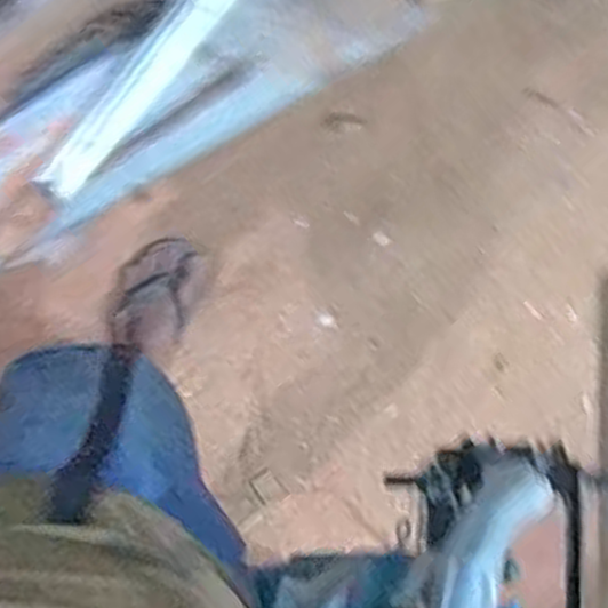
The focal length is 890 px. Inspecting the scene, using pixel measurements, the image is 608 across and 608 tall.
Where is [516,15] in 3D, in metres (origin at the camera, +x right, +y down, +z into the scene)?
(0.331, -0.450, 1.374)

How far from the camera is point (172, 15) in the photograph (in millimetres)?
860

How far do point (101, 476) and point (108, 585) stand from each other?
152 millimetres

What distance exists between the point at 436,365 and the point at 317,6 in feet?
2.362

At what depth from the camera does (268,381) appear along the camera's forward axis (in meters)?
1.437

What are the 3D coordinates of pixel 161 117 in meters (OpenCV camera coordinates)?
(-0.134, -0.178, 0.871)

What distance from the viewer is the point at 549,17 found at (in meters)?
1.378

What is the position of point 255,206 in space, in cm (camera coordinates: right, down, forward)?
(-7.3, -15.1, 138.9)

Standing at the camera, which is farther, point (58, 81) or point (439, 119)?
point (439, 119)

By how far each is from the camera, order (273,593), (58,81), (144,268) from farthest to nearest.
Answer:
(144,268)
(58,81)
(273,593)

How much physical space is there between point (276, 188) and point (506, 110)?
393 millimetres

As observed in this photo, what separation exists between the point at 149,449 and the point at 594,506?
12.64 inches

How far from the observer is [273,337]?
4.705 ft

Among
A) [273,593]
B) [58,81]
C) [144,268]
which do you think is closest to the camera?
[273,593]

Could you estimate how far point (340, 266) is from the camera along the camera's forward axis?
4.699 feet

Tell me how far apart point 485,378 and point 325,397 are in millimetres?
263

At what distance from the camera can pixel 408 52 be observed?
54.03 inches

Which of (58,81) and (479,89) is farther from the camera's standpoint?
(479,89)

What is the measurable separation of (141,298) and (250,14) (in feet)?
2.032

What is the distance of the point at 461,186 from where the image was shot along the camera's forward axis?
4.692 ft

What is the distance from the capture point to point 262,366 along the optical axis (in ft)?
4.716

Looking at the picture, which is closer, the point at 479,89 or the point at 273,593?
the point at 273,593

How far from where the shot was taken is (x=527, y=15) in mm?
1374
